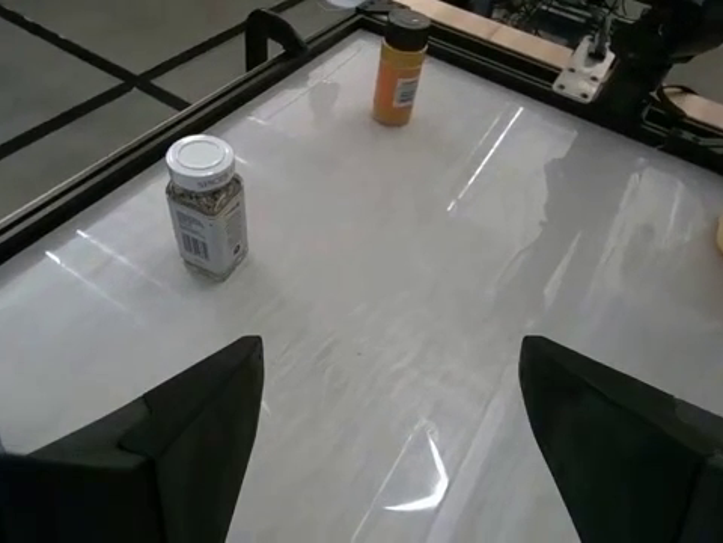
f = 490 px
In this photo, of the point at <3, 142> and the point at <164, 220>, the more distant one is the point at <3, 142>.
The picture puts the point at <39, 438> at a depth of 30.2 centimetres.
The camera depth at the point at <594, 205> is 51.6 centimetres.
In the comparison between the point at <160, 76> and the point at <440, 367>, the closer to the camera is the point at <440, 367>.
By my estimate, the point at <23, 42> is 219.5 centimetres from the camera.
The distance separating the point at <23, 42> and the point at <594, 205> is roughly 264.5 centimetres.
